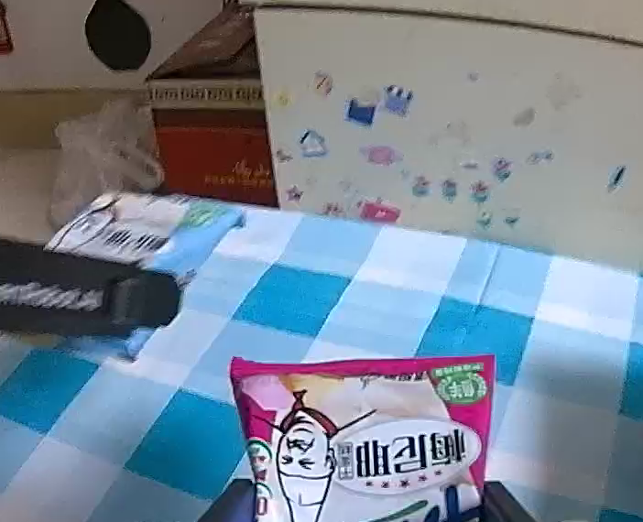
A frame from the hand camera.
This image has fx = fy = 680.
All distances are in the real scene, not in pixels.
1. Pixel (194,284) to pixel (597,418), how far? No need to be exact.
25 cm
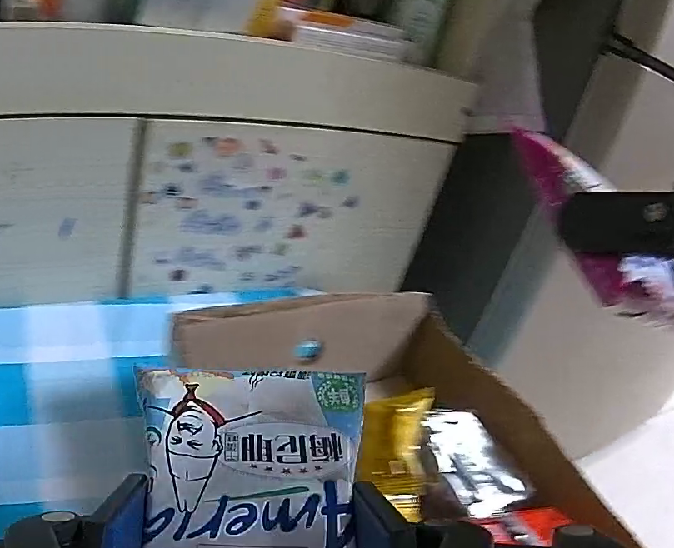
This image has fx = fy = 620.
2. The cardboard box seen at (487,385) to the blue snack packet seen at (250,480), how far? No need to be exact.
28 cm
